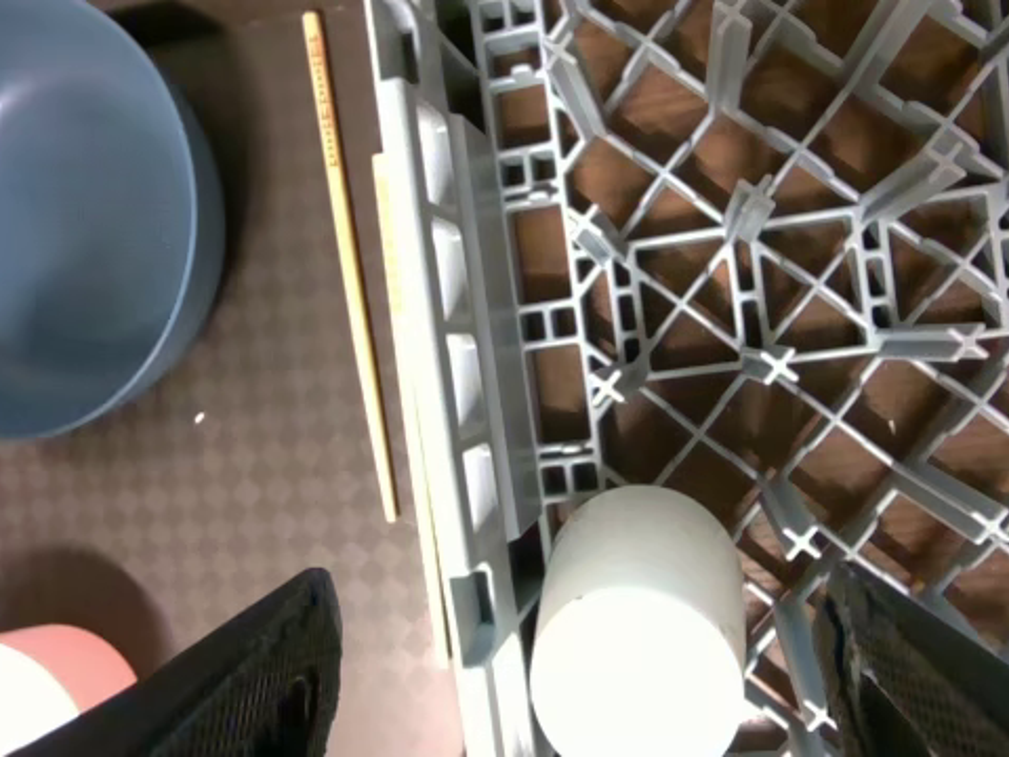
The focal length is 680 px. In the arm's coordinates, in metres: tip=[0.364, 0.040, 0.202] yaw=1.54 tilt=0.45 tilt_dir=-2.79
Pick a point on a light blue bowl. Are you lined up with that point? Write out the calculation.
Light blue bowl: at (62, 200)
Going straight down, the gripper lands at: (652, 450)
Gap right in the image ≈ -0.299 m
Gap up in the image ≈ 0.117 m
Image right, in the arm's axes = (cos(yaw), sin(yaw)) = (cos(1.54), sin(1.54)) = (0.031, 1.000)
Image up, in the arm's axes = (-sin(yaw), cos(yaw)) = (-1.000, 0.031)
Move = gap right × image right + gap up × image up = -0.299 × (0.031, 1.000) + 0.117 × (-1.000, 0.031) = (-0.126, -0.295) m
Goal = tip + move = (0.364, 0.040) + (-0.126, -0.295) = (0.238, -0.255) m
Length of the move = √((-0.126)² + (-0.295)²) = 0.321 m
Lined up (within 0.02 m)? 0.321 ≥ 0.02, so no
